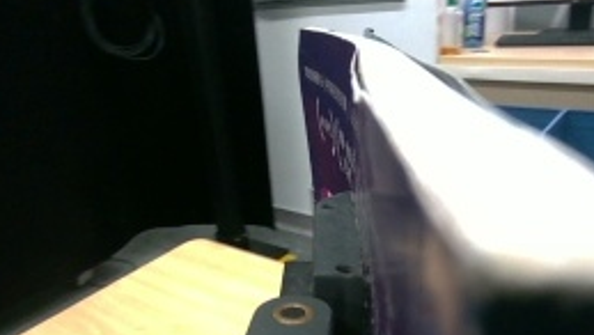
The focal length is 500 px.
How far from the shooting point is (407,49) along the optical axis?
1.594 metres

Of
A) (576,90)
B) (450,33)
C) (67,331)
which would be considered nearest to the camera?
(67,331)

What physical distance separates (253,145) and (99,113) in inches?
20.25

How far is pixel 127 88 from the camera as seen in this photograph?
1747 mm

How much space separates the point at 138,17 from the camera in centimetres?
170.7

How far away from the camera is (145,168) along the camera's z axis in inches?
73.69

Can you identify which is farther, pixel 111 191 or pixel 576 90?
pixel 111 191

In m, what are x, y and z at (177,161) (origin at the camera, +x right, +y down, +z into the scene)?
(-0.448, -0.019, 1.932)

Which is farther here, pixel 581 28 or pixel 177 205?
pixel 177 205

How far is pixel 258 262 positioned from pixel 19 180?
1109mm

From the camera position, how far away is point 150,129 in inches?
72.62

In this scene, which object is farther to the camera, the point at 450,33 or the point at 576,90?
the point at 450,33

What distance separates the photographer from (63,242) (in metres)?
1.700

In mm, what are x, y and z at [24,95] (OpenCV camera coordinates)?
(-781, -205, 1500)

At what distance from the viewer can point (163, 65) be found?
1.820m

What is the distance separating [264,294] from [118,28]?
4.228 ft

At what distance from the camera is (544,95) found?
54.34 inches

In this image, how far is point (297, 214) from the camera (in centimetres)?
212.7

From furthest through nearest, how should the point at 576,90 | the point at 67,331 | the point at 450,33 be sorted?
the point at 450,33 > the point at 576,90 > the point at 67,331

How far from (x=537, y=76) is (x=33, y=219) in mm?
1562

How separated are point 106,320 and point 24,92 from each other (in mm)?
1090

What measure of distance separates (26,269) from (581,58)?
1800mm

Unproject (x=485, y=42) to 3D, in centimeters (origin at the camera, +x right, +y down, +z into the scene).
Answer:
(62.7, -41.5, 164.5)
